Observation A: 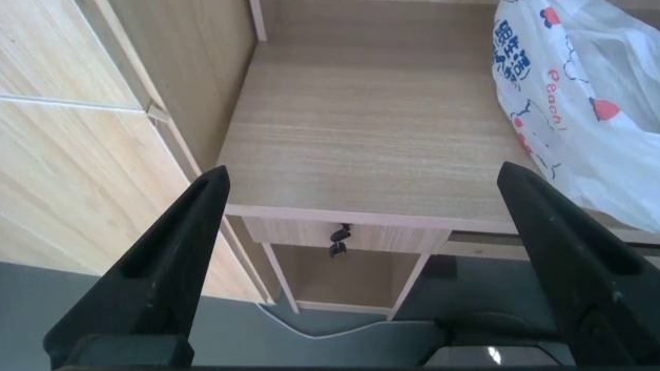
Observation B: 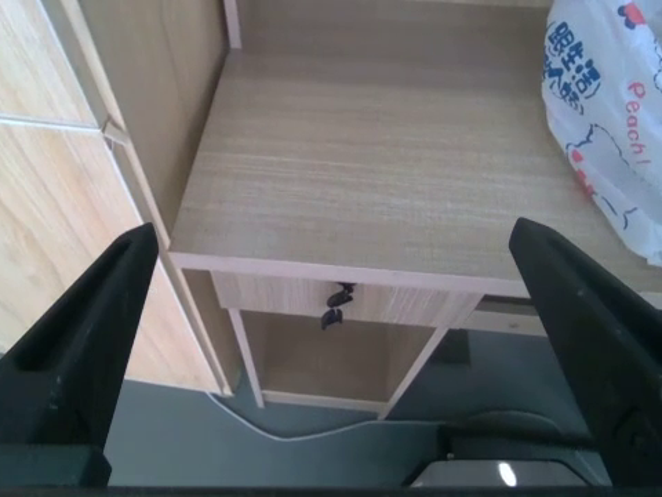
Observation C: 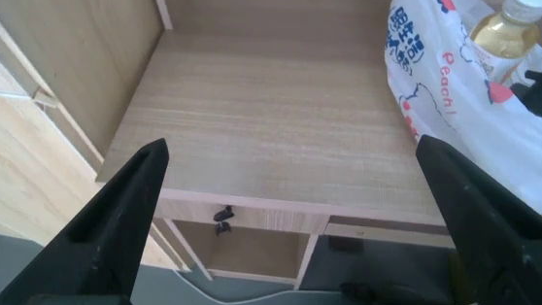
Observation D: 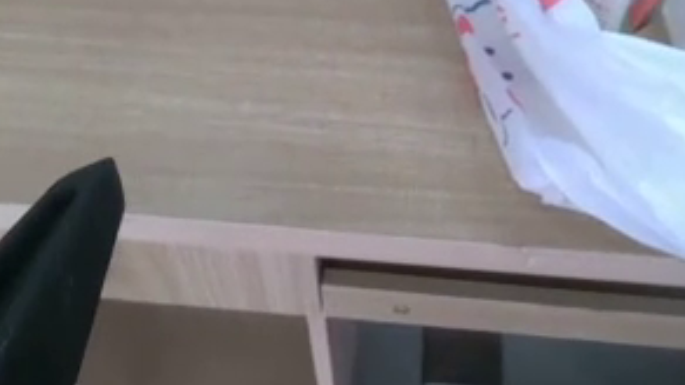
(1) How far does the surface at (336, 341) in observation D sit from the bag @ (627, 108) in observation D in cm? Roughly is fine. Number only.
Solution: 40
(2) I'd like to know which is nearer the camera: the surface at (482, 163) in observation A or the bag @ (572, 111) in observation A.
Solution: bag @ (572, 111) in observation A
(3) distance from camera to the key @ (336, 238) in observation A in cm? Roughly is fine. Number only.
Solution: 44
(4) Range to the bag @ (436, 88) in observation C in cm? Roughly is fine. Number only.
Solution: 37
